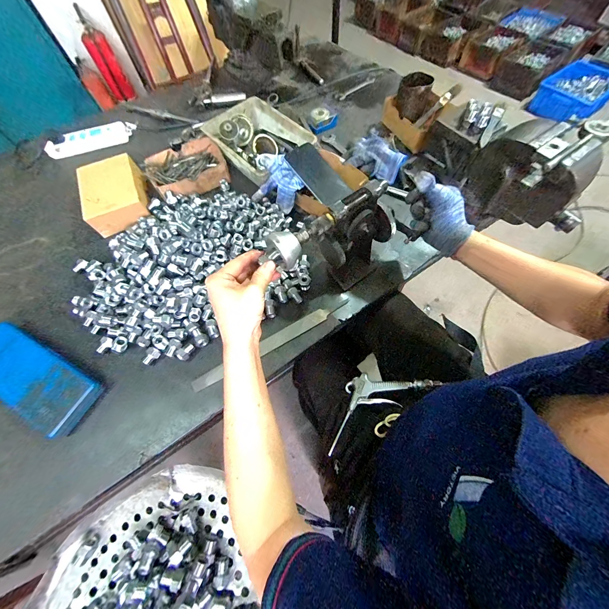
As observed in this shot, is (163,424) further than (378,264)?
No

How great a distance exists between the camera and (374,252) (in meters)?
0.531

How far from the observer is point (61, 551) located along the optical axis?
14.81 inches

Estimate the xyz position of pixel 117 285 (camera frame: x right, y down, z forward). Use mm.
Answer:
(-325, -32, 458)

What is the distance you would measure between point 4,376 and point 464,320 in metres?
1.365

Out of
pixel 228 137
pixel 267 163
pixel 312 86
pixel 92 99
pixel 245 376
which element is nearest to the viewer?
pixel 245 376

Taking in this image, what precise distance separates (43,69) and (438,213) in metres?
2.325

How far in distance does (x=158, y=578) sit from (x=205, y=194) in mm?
698

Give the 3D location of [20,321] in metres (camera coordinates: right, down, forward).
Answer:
(-0.530, 0.032, 0.493)

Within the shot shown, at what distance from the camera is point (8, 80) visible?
142.6 cm

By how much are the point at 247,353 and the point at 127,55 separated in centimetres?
249.9

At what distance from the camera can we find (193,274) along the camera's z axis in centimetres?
49.2

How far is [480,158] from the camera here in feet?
1.676

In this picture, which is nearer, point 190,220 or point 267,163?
point 190,220

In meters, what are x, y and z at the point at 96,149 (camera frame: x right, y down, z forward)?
(-0.564, -0.421, 0.717)

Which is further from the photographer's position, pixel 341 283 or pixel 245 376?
pixel 341 283

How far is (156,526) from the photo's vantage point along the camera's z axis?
0.391 meters

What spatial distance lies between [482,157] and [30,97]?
2332 mm

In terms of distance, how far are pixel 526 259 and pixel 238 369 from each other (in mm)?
421

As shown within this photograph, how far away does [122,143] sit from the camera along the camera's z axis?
0.741 m

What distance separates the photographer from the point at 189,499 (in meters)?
0.406

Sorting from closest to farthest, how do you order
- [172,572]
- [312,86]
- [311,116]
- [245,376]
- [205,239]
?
[245,376] → [172,572] → [205,239] → [311,116] → [312,86]

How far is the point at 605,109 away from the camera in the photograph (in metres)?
1.606
